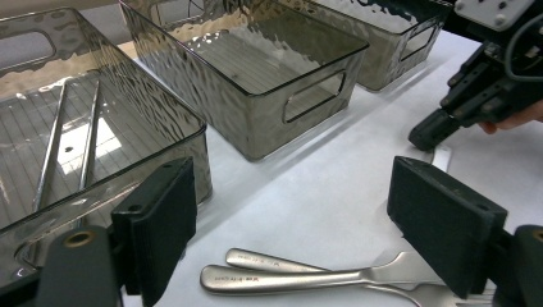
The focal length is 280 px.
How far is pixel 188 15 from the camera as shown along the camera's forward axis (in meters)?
0.40

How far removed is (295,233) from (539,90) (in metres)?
0.21

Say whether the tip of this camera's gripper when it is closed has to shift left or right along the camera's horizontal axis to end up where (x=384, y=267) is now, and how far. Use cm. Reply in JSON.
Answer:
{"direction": "right", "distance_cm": 6.6}

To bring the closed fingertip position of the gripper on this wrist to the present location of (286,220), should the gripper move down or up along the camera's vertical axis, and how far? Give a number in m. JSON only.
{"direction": "down", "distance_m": 0.047}

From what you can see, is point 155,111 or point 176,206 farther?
point 155,111

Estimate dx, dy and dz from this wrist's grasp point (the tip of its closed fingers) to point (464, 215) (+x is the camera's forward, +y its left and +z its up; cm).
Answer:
(-4.5, -3.7, -0.9)

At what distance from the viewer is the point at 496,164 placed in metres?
0.28

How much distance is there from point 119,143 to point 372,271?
24.3 cm

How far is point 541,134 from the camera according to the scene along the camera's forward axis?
1.026ft

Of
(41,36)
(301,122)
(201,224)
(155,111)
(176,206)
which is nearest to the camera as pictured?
(176,206)

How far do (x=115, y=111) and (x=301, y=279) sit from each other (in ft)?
0.83

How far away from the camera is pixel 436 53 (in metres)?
0.44

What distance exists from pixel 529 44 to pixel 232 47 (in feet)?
1.08

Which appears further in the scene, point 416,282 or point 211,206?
point 211,206

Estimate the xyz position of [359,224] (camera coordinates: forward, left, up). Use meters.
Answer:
(0.221, -0.071, -0.057)

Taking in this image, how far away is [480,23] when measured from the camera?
203 millimetres

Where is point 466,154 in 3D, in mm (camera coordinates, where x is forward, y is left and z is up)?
(284, -203, -1)

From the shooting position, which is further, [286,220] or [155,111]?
[155,111]

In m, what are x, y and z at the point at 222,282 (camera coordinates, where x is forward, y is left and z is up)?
(0.183, 0.032, -0.085)

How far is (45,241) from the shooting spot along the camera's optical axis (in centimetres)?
14.2

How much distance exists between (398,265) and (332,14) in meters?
0.29

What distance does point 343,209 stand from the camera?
23.0 cm

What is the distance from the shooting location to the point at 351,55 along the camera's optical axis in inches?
10.14

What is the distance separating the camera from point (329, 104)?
0.29 meters

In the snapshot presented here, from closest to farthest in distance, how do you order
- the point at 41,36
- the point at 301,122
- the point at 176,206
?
the point at 176,206
the point at 301,122
the point at 41,36

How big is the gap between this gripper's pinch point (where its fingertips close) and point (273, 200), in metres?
0.12

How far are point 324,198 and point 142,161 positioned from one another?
14.7 centimetres
